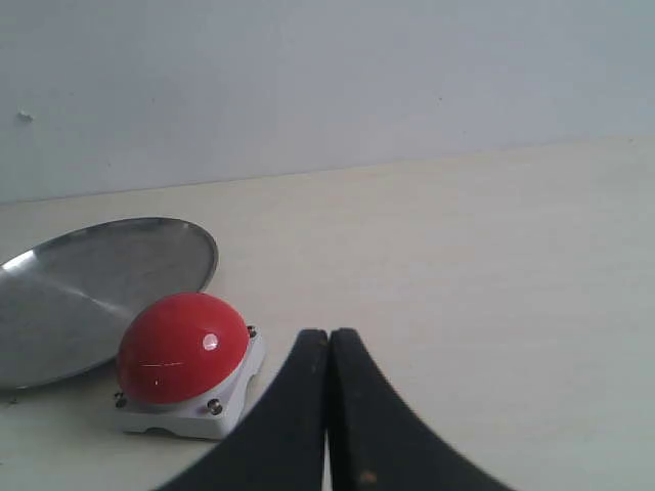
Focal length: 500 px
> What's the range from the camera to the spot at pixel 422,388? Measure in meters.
About 0.341m from the camera.
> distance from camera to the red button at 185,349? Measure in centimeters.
It's about 31.8cm away.
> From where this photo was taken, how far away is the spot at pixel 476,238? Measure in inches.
It's roughly 19.0in from the lens.
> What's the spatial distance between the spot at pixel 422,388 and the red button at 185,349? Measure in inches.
Looks like 6.2in.
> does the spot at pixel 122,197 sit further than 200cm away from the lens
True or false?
false
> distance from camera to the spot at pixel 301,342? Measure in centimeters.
Depth: 10.7cm.
